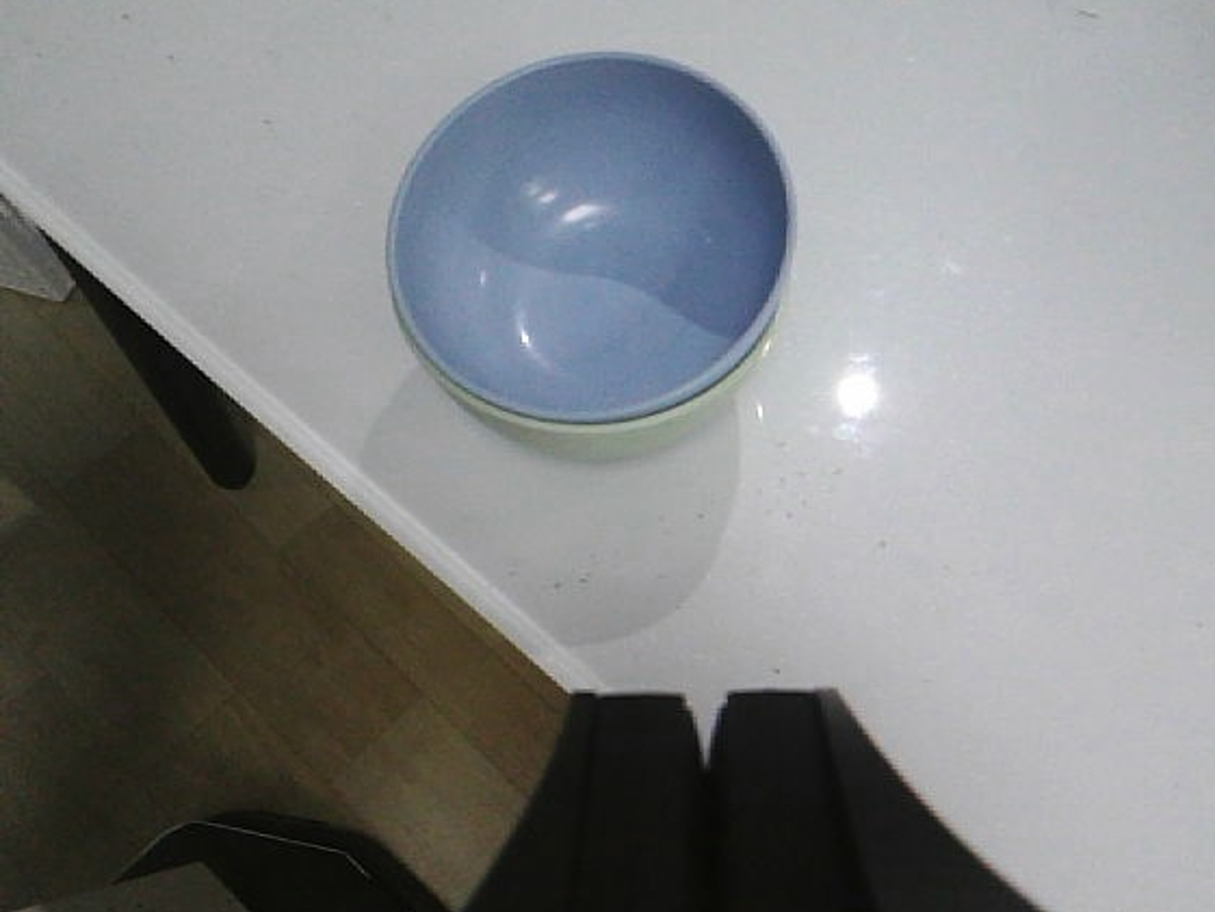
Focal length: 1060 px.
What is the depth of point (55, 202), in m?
0.444
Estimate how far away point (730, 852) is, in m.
0.088
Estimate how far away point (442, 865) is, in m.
1.114
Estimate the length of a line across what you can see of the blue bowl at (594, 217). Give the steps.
Actual size ~ 13.3 cm
Opposite edges: (388, 240), (791, 240)
Size in the image = 791 - 388 = 403 px
